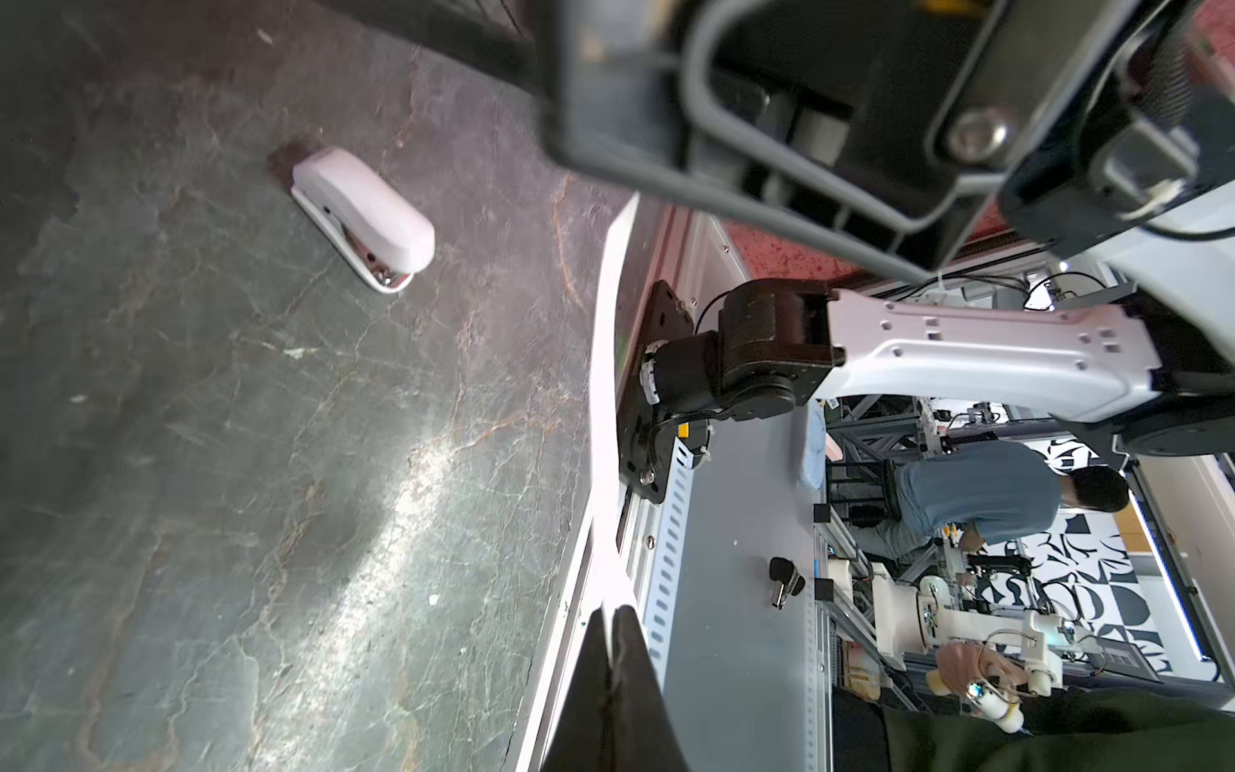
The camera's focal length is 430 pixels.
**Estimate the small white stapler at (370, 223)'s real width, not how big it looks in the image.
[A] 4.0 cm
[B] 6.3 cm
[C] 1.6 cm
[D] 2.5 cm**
[A] 4.0 cm

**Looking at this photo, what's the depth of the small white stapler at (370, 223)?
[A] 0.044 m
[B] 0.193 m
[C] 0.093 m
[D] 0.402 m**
[B] 0.193 m

